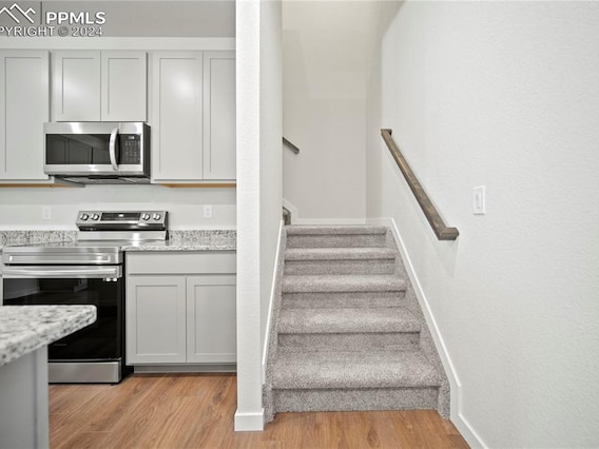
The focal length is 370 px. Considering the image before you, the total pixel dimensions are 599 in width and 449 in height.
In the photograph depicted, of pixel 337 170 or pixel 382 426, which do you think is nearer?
pixel 382 426

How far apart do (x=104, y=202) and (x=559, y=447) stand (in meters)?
3.34

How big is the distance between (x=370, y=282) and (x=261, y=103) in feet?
4.44

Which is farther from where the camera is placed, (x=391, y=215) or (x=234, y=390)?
(x=391, y=215)

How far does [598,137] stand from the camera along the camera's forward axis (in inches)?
36.9

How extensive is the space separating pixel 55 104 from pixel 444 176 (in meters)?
2.90

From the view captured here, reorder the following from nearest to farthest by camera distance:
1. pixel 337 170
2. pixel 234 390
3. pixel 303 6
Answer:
pixel 234 390 < pixel 303 6 < pixel 337 170

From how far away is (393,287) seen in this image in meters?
2.46

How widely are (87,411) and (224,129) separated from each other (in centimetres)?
206

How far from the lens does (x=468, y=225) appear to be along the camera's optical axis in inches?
65.4

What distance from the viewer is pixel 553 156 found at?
43.6 inches

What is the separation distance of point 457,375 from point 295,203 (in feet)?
9.47

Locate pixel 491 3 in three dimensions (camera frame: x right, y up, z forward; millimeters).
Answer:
(770, 883, 1449)

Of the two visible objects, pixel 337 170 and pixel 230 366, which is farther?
pixel 337 170

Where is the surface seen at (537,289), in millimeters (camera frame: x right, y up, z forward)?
(783, -214, 1188)

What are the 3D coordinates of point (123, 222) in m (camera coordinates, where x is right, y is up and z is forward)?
(-1.44, 0.01, 3.08)

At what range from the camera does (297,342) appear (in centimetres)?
222

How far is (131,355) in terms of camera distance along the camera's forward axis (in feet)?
8.28

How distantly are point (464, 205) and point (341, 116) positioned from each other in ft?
9.46

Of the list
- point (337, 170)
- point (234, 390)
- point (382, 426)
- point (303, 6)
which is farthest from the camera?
point (337, 170)

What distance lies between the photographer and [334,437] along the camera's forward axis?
1698mm

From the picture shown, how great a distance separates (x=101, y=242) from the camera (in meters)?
3.02

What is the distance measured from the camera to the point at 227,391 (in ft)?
7.50
